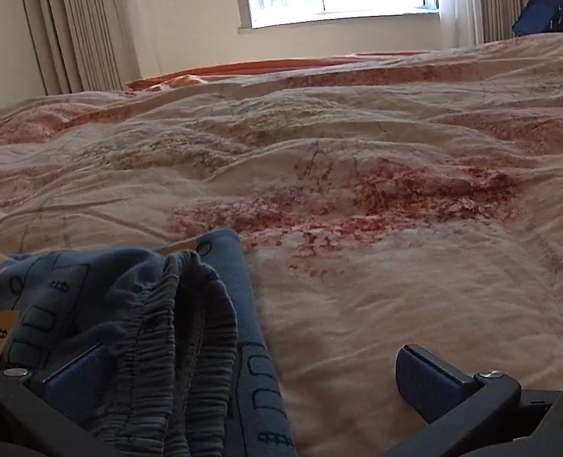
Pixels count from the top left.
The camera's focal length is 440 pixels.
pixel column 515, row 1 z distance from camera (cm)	222.8
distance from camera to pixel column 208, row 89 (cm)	62.8
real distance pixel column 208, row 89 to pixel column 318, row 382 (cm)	55.1
